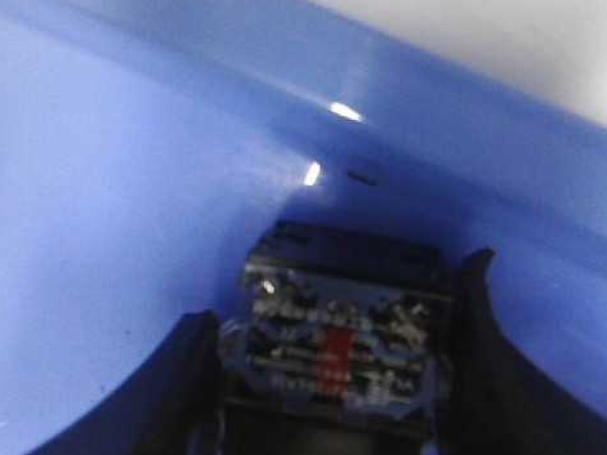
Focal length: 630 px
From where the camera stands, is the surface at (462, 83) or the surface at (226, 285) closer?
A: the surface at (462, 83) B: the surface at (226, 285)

A

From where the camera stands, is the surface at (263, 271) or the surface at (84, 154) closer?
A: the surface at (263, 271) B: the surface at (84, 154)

A

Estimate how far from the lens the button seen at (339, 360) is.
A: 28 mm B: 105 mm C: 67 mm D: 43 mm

B

